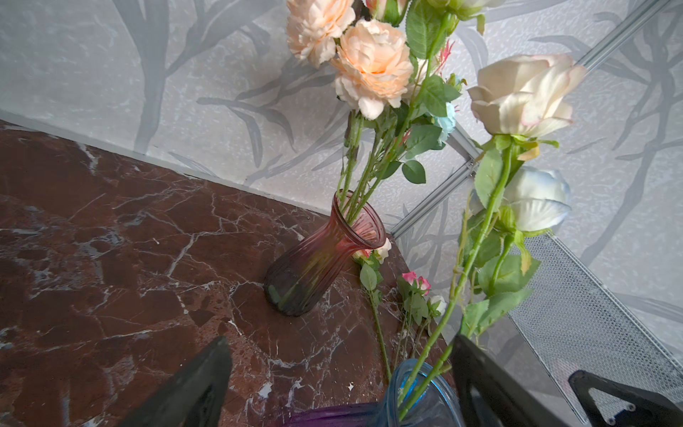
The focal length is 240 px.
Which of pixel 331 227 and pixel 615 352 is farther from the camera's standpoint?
pixel 615 352

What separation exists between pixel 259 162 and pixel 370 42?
419mm

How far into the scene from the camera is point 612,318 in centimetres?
50.7

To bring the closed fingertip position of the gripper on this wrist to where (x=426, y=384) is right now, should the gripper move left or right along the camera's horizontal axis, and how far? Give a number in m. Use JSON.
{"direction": "right", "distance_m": 0.078}

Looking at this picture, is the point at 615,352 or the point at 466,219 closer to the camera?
the point at 466,219

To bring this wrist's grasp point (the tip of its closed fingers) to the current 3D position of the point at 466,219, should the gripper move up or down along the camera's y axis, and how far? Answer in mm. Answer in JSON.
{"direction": "up", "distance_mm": 45}

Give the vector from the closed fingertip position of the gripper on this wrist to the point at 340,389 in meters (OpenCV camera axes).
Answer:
(0.001, 0.229, 0.308)

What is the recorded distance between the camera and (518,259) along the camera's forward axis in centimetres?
22.3

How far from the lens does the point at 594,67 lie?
24.79 inches

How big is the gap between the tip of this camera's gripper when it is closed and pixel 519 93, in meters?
0.189

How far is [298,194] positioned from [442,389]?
526 mm

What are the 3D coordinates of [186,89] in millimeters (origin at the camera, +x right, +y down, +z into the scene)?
(-263, -198, 409)

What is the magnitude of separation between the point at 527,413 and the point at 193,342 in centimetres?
36.5

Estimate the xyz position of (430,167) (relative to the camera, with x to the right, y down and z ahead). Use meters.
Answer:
(0.295, -0.136, 0.777)

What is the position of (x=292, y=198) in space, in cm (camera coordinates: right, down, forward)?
(-13.4, -3.7, 66.9)

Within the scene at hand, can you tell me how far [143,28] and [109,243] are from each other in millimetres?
287

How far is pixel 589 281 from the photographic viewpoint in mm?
543

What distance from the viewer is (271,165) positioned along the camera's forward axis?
57.7 cm

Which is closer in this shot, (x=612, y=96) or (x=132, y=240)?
(x=132, y=240)

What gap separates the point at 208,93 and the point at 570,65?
1.581ft

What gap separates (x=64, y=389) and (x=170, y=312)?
102 mm

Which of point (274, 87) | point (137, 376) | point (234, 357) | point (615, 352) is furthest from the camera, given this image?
point (615, 352)

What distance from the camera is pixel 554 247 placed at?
0.597 m

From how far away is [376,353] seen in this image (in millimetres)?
503

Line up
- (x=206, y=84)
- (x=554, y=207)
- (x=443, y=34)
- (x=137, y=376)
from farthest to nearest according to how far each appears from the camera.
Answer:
(x=206, y=84) > (x=137, y=376) > (x=443, y=34) > (x=554, y=207)

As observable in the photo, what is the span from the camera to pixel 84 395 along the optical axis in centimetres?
23.1

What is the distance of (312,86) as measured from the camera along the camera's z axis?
478 mm
